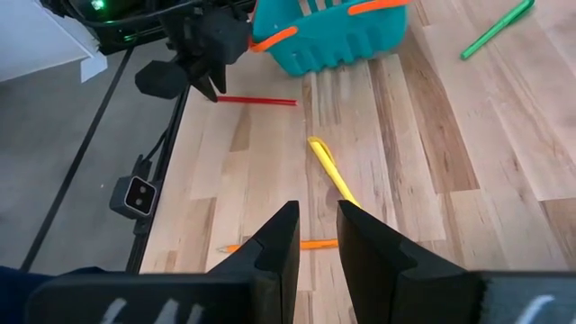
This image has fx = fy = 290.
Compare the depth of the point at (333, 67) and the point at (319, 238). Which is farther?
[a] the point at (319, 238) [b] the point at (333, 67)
b
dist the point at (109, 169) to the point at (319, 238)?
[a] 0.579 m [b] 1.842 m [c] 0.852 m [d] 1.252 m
b
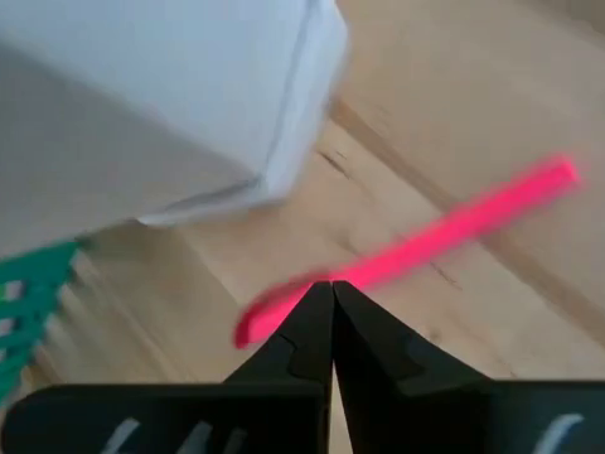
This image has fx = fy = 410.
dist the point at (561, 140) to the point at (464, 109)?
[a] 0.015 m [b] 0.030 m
b
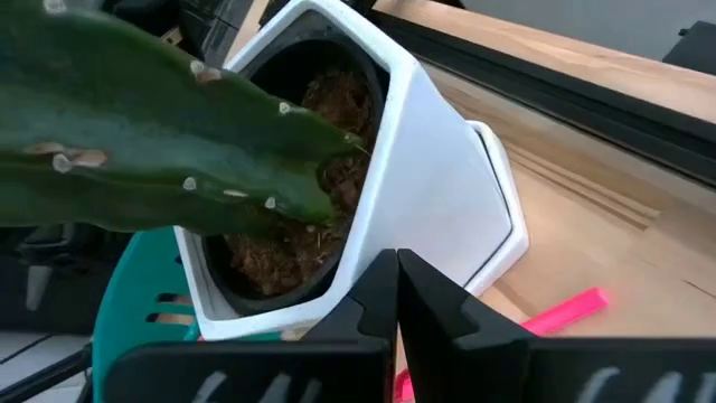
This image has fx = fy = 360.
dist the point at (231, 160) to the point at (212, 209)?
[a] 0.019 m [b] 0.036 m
a
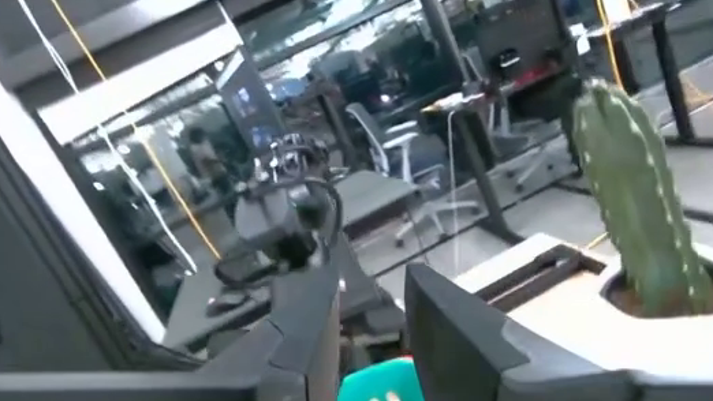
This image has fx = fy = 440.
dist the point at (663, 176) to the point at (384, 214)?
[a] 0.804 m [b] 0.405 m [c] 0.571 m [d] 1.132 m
a
